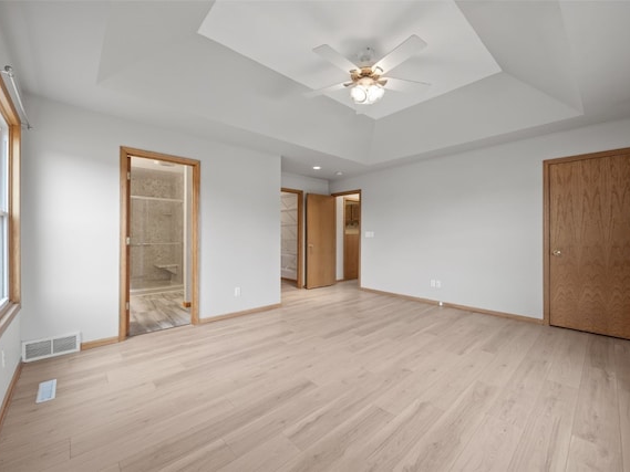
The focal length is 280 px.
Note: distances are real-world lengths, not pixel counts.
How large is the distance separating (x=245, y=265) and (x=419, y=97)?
3.25 meters

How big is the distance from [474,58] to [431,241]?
2.76 m

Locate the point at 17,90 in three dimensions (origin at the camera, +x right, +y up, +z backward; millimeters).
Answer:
(-2184, 1076, -2117)

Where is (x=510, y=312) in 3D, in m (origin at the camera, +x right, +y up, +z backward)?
(2.72, -1.05, -3.80)

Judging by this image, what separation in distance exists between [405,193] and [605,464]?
4165 millimetres

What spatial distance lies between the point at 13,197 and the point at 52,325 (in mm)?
1218

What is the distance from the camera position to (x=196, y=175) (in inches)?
143

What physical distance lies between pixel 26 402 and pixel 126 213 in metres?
1.81

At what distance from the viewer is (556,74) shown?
2489 mm

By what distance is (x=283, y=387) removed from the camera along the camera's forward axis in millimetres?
2147

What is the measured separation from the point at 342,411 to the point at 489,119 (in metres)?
3.64

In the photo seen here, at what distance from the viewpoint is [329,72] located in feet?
9.63

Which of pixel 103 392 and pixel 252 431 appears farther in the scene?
pixel 103 392

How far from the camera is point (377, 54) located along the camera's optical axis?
8.70ft

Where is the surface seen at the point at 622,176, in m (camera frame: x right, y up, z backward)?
(3.45, 0.67, -3.03)

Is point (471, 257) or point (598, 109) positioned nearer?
point (598, 109)

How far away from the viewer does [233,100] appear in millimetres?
3028

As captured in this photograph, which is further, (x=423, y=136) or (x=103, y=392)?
(x=423, y=136)

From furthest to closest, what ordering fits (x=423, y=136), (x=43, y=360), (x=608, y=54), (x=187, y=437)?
(x=423, y=136) → (x=43, y=360) → (x=608, y=54) → (x=187, y=437)

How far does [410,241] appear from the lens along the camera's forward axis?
500 centimetres

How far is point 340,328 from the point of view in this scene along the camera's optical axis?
346 cm

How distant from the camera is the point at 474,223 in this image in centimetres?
418

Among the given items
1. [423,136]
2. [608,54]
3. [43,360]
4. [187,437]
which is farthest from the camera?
[423,136]
